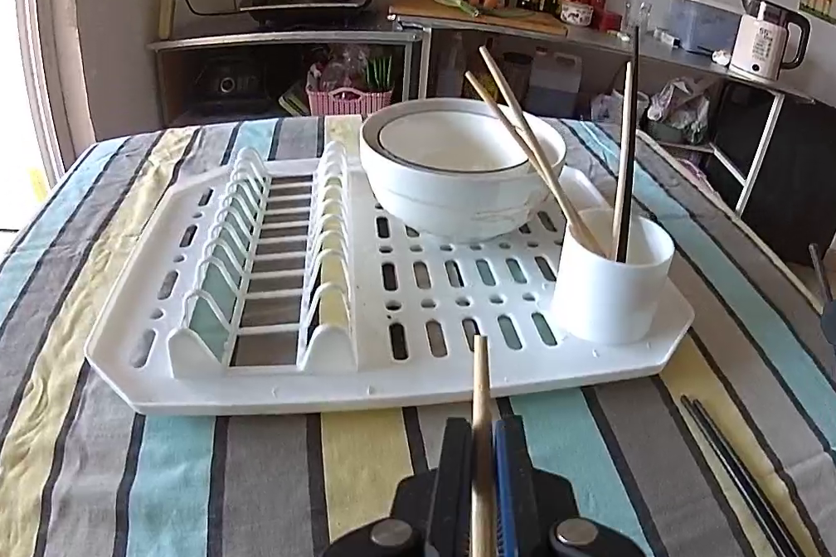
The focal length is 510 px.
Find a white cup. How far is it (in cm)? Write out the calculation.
Position in the image: (605, 300)
Edges: (559, 261), (661, 291)
Apparent size = sqrt((661 - 559)^2 + (291 - 261)^2) = 106 px
Actual size: about 6.3 cm
Distance = focal length * actual size / apparent size = 510 * 6.3 / 106 = 30.3 cm
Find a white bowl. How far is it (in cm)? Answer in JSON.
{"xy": [425, 184], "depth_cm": 31.6}
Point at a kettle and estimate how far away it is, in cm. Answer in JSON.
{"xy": [766, 26], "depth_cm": 106.4}
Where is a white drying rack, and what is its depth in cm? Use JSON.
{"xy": [269, 288], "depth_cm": 32.0}
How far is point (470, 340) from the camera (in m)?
0.307
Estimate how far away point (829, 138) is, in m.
1.502
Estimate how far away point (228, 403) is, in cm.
23.3
